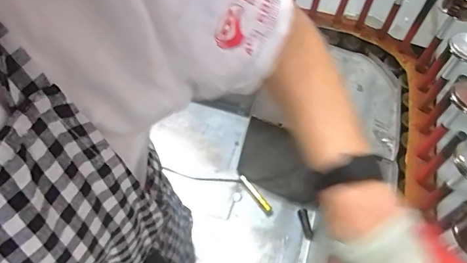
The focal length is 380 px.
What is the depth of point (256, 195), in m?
0.78
